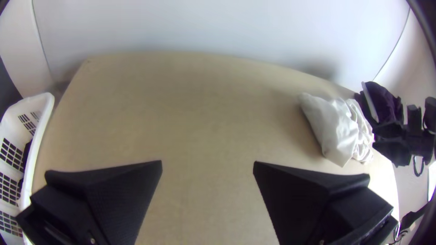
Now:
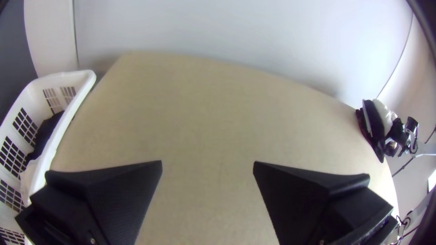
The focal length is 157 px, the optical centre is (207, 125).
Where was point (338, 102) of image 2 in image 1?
[335, 86]
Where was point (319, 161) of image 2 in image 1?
hidden
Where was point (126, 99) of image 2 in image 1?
[80, 125]
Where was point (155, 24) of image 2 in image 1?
[115, 21]
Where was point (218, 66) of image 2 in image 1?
[186, 62]
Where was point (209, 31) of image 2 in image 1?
[176, 18]
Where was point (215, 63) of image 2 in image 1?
[183, 57]
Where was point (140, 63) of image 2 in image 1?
[97, 73]
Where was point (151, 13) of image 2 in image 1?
[108, 10]
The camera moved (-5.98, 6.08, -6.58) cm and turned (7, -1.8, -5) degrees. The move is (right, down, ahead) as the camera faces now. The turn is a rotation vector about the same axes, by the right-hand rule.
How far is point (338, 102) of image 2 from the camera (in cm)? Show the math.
Same point in image 1: (335, 86)
Lens distortion: too large to triangulate
Estimated depth ≈ 53.0 cm
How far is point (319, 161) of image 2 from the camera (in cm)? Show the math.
Same point in image 1: hidden, so can't triangulate
Estimated depth ≈ 27.9 cm
